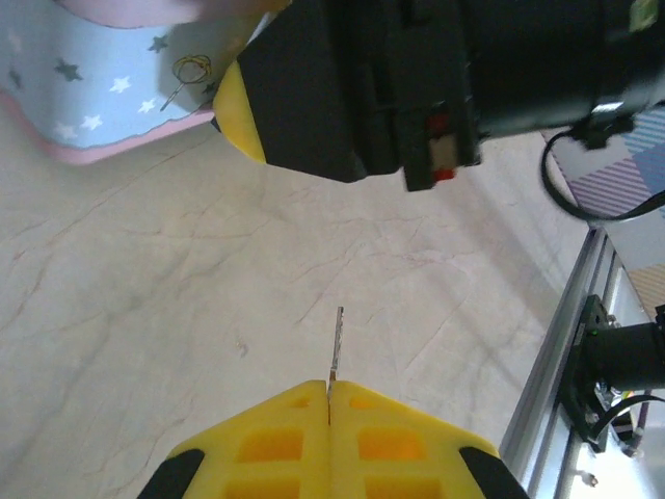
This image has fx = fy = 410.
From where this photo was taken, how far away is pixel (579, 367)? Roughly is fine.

Roughly 391 mm from the viewpoint.

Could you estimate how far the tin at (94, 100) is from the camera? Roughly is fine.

Maybe 125 mm.

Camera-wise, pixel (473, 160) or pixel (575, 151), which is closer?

Closer: pixel (473, 160)

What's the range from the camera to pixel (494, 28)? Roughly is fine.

Its depth is about 108 mm.

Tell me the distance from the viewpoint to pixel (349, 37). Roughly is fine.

About 120 mm.

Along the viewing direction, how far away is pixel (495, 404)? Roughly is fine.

294 mm.

